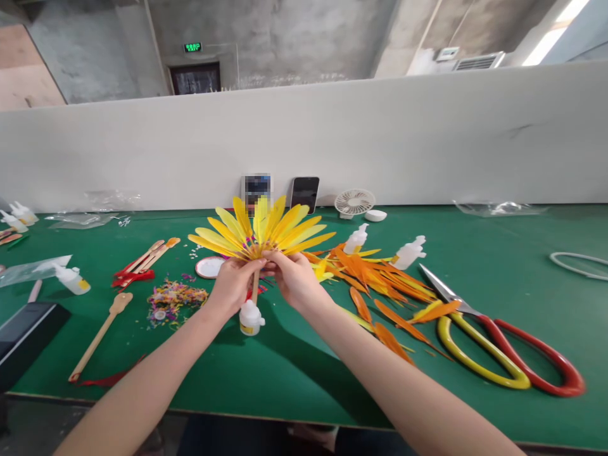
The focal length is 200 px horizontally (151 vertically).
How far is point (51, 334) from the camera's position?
194 millimetres

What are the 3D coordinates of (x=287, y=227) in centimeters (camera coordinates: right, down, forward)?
(-2.1, -0.1, 29.2)

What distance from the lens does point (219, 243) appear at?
0.843 ft

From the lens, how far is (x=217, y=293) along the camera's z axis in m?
0.241

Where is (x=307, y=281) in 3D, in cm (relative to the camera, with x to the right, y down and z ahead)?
(0.3, 8.5, 26.6)

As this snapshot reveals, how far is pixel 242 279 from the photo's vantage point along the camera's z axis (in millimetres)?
254

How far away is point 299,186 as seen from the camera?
0.658 meters

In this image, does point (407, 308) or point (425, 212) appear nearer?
point (407, 308)

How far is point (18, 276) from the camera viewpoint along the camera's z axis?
0.250 metres

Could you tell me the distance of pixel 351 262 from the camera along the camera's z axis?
0.478 m

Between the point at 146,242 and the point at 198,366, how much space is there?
0.403m

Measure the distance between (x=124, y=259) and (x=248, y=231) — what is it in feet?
1.182

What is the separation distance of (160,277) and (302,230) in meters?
0.311

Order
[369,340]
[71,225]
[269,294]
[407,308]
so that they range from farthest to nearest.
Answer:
1. [71,225]
2. [407,308]
3. [269,294]
4. [369,340]

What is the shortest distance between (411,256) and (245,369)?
387 mm

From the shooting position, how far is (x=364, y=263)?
18.87 inches

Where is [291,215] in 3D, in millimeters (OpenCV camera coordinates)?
(-16, -22, 286)

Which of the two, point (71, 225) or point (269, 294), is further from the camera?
point (71, 225)

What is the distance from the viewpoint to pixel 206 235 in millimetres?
243

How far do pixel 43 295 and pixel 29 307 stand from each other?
0.319ft

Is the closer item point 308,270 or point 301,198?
point 308,270

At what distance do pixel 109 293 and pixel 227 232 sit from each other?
304 millimetres

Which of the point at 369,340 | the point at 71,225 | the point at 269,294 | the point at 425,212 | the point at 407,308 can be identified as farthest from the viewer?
the point at 425,212
